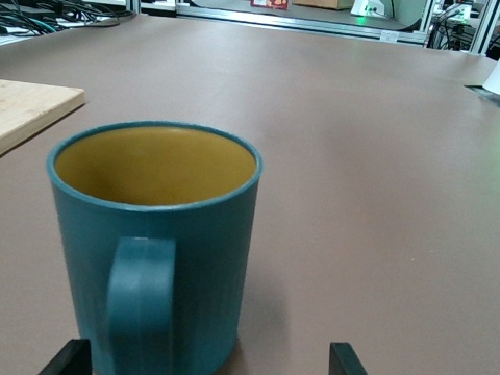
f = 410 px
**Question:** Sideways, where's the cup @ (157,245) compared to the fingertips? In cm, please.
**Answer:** 1.4 cm left

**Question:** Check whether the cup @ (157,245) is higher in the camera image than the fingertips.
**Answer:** yes

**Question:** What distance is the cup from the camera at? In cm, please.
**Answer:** 12.5 cm

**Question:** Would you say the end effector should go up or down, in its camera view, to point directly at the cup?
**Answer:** up

